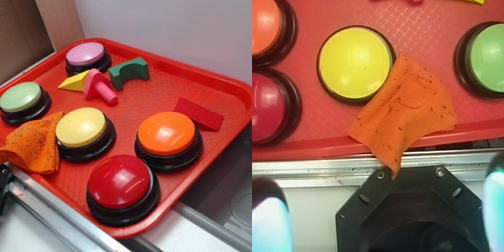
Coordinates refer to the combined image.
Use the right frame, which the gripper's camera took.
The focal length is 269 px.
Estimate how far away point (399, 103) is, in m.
0.27
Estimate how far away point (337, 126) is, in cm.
30.1
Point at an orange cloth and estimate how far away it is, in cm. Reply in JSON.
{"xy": [403, 113], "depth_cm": 26.6}
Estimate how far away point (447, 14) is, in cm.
30.5
